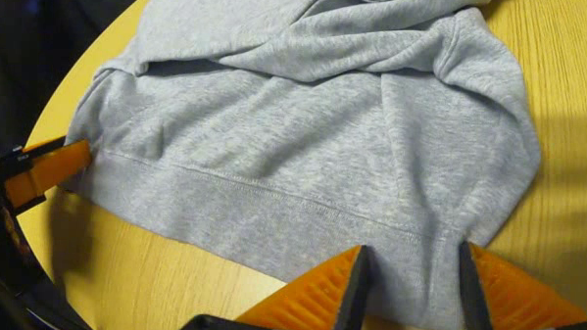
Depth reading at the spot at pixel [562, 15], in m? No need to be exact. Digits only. 0.17
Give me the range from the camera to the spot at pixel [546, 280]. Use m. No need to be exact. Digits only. 0.11
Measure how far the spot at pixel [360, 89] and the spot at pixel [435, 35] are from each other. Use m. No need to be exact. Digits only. 0.06
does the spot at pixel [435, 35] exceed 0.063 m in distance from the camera yep
